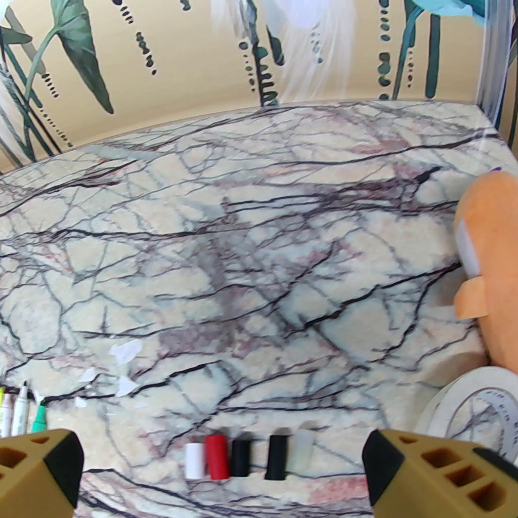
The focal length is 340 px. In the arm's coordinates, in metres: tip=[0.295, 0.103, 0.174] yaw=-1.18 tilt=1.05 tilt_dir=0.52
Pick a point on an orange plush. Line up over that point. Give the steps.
Orange plush: pixel (506, 262)
Going straight down, the gripper lands at: (281, 440)
Error right in the picture ~ 0.198 m
Error up in the picture ~ 0.095 m
Picture right, in the arm's axes = (cos(yaw), sin(yaw)) = (cos(-1.18), sin(-1.18)) = (0.381, -0.925)
Picture up, in the arm's axes = (-sin(yaw), cos(yaw)) = (0.925, 0.381)
Move = error right * picture right + error up * picture up = 0.198 * (0.381, -0.925) + 0.095 * (0.925, 0.381) = (0.163, -0.147) m
Goal = tip + move = (0.295, 0.103) + (0.163, -0.147) = (0.458, -0.044) m
Length of the move = sqrt(0.163**2 + (-0.147)**2) = 0.219 m
Lined up already (within 0.02 m)? 0.219 >= 0.02, so no
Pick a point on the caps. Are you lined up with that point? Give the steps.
Caps: pixel (241, 458)
Going straight down, the gripper lands at: (281, 440)
Error right in the picture ~ -0.031 m
Error up in the picture ~ -0.012 m
Picture right, in the arm's axes = (cos(yaw), sin(yaw)) = (cos(-1.18), sin(-1.18)) = (0.381, -0.925)
Picture up, in the arm's axes = (-sin(yaw), cos(yaw)) = (0.925, 0.381)
Move = error right * picture right + error up * picture up = -0.031 * (0.381, -0.925) + (-0.012) * (0.925, 0.381) = (-0.023, 0.024) m
Goal = tip + move = (0.295, 0.103) + (-0.023, 0.024) = (0.272, 0.127) m
Length of the move = sqrt((-0.023)**2 + 0.024**2) = 0.033 m
Lined up (within 0.02 m)? 0.033 >= 0.02, so no
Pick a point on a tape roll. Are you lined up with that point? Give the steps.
Tape roll: pixel (480, 410)
Going straight down, the gripper lands at: (281, 440)
Error right in the picture ~ 0.175 m
Error up in the picture ~ -0.008 m (measured parallel to the ground, though from here the point appears above the landing spot)
Picture right, in the arm's axes = (cos(yaw), sin(yaw)) = (cos(-1.18), sin(-1.18)) = (0.381, -0.925)
Picture up, in the arm's axes = (-sin(yaw), cos(yaw)) = (0.925, 0.381)
Move = error right * picture right + error up * picture up = 0.175 * (0.381, -0.925) + (-0.008) * (0.925, 0.381) = (0.059, -0.165) m
Goal = tip + move = (0.295, 0.103) + (0.059, -0.165) = (0.354, -0.062) m
Length of the move = sqrt(0.059**2 + (-0.165)**2) = 0.175 m
Lined up (within 0.02 m)? 0.175 >= 0.02, so no
